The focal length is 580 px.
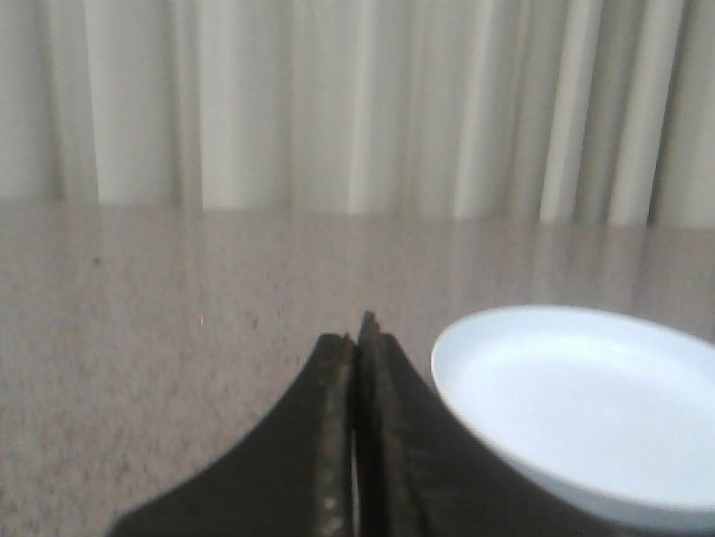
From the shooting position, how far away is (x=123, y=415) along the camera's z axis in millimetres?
297

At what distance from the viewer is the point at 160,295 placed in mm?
447

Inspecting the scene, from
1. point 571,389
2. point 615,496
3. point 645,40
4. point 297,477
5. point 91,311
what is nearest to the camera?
point 297,477

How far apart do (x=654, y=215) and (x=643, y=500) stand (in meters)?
0.58

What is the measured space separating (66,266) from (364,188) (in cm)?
34.1

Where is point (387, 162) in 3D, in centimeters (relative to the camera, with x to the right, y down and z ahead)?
(3.6, -12.9, 70.0)

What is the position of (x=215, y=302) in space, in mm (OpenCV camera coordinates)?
(-107, 25, 438)

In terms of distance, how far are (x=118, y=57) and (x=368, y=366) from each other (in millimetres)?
675

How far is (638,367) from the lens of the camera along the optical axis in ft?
1.20

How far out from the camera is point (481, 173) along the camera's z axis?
696 millimetres

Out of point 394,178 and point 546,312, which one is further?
point 394,178

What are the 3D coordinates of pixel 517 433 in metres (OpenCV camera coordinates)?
(0.080, 0.082, 0.295)

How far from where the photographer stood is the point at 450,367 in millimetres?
339

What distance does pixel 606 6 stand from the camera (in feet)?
2.10

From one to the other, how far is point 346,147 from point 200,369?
413 millimetres

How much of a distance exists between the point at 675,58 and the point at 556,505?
0.73 m

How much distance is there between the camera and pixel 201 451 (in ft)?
0.90

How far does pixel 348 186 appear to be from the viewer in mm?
709

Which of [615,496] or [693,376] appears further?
[693,376]

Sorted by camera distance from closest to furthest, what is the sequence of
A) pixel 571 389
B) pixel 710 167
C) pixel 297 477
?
pixel 297 477
pixel 571 389
pixel 710 167

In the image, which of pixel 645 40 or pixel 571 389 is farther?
pixel 645 40

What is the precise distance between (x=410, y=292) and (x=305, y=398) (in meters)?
0.39

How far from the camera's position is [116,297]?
1.441 ft
